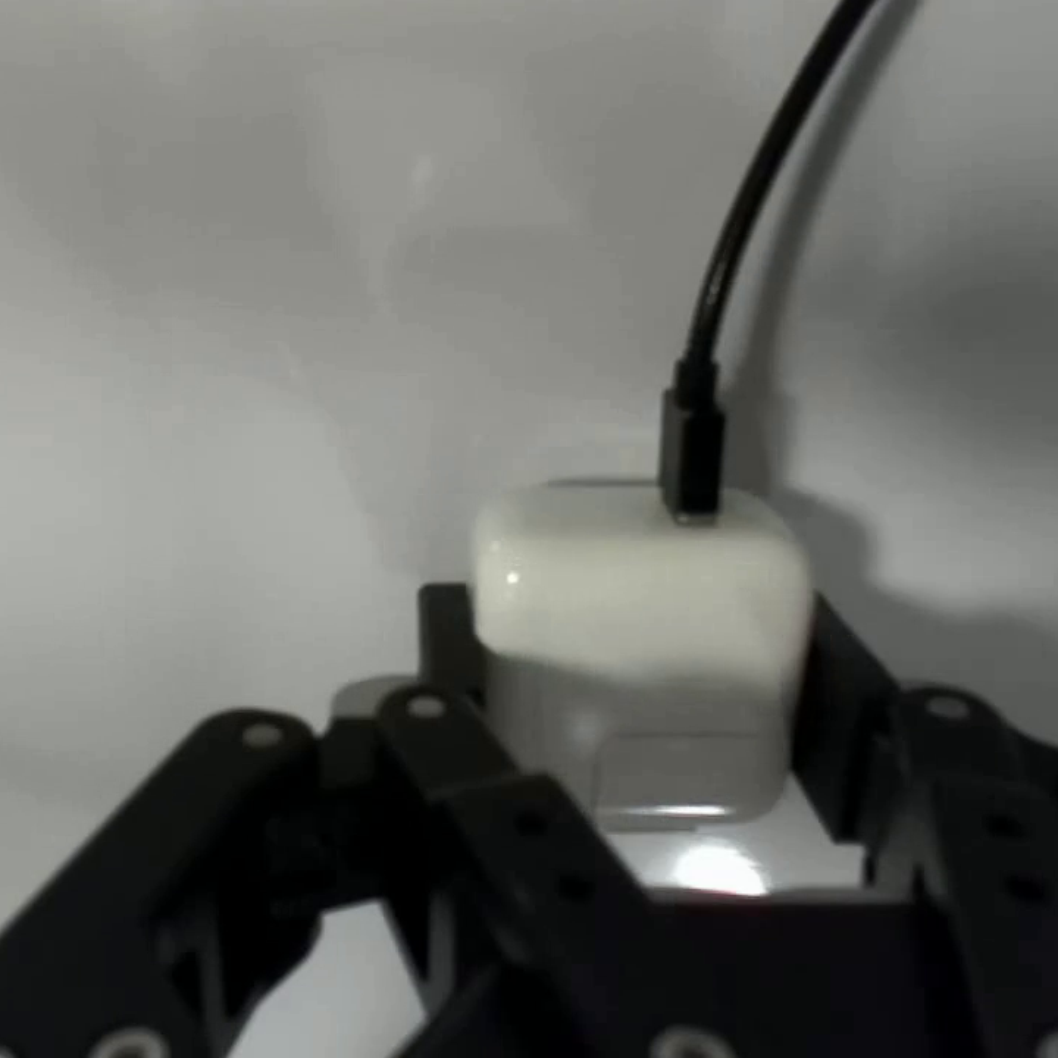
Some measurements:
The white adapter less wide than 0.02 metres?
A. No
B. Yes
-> A
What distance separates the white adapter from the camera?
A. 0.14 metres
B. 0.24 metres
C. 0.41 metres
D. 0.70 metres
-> A
